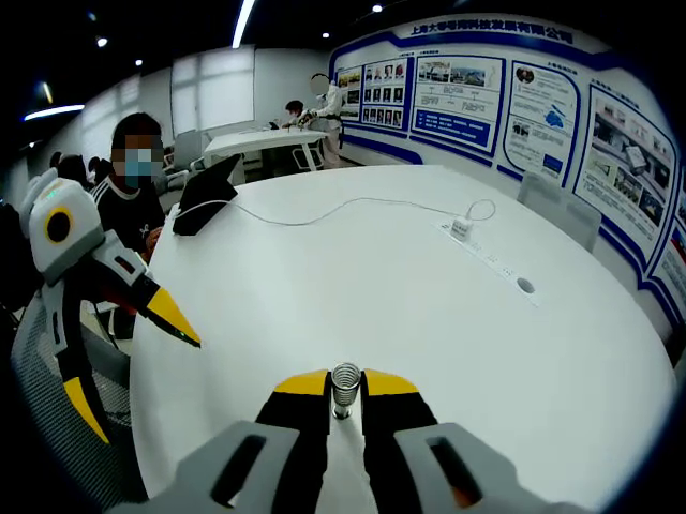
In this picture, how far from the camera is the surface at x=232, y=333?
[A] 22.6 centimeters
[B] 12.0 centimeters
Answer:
A
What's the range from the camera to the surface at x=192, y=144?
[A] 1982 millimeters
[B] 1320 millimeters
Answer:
A
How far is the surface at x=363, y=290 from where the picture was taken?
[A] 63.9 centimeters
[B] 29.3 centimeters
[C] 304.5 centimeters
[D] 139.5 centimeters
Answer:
B
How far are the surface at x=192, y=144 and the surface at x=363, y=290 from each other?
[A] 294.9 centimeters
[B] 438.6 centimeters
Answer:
A
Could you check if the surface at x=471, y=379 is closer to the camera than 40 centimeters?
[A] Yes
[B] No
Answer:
A
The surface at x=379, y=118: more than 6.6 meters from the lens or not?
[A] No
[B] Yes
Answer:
A
